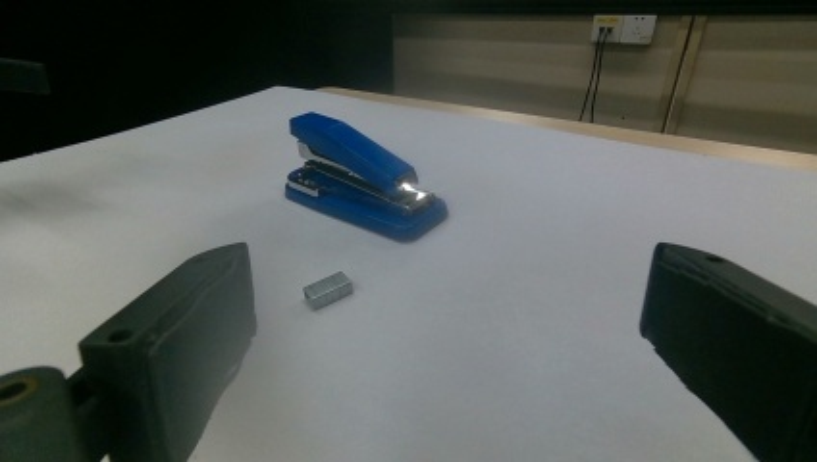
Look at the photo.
Q1. Ignore everything else; how wide is the stapler at <353, 181>?
A) 0.026 m
B) 0.123 m
C) 0.269 m
D) 0.056 m
A1. D

Q2. How far from the camera would you say the stapler at <353, 181> is?
A) 0.537 m
B) 0.299 m
A2. B

